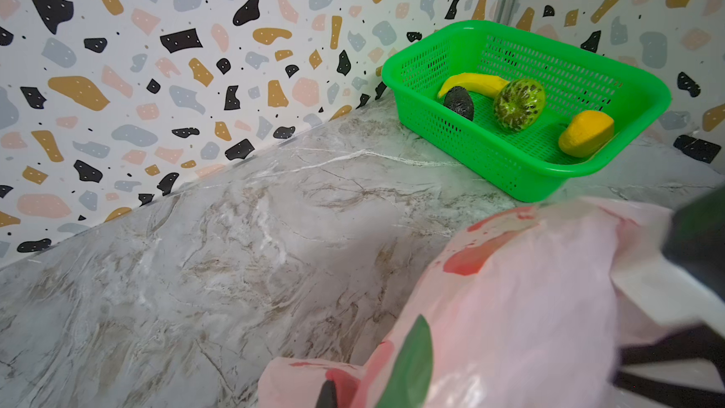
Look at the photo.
The physical width of the basket located at (521, 160) comes out to 14.1 inches.
The image puts the yellow lemon-like fruit located at (588, 133) at a depth of 16.6 inches.
